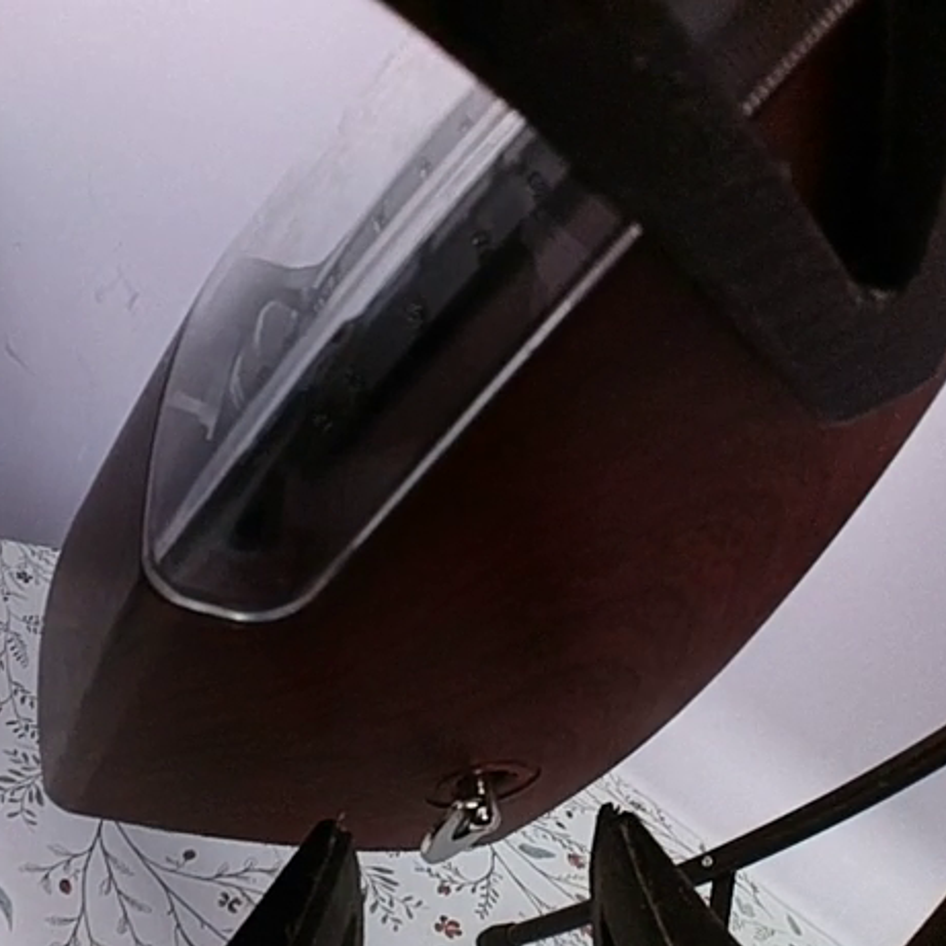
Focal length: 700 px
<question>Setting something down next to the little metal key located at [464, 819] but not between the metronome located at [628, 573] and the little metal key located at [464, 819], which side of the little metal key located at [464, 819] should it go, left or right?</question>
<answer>Left</answer>
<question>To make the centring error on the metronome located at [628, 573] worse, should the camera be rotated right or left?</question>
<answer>Left</answer>
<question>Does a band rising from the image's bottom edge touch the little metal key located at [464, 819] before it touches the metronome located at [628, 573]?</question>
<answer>Yes</answer>
